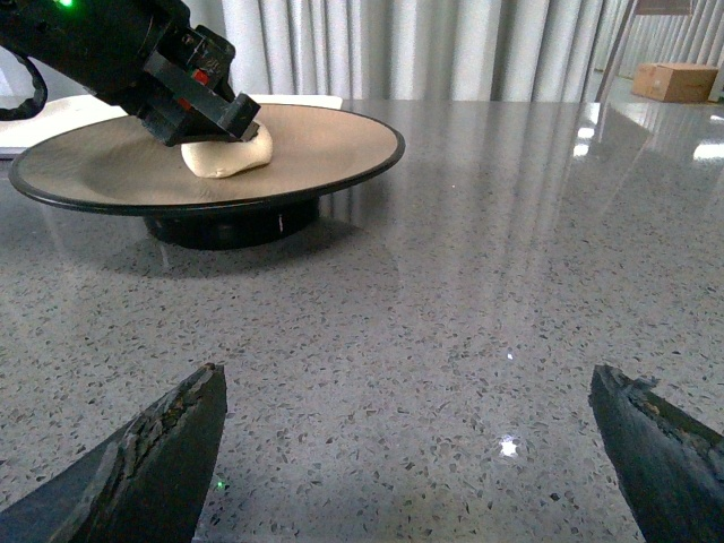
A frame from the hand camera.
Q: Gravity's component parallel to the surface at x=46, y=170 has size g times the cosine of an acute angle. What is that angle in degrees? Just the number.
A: 65
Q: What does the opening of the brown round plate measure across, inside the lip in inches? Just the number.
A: 8
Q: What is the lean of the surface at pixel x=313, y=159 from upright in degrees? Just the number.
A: 75
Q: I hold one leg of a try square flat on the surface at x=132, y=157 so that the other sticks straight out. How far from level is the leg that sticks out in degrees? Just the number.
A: 62
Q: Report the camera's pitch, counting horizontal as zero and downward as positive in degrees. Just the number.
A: 30
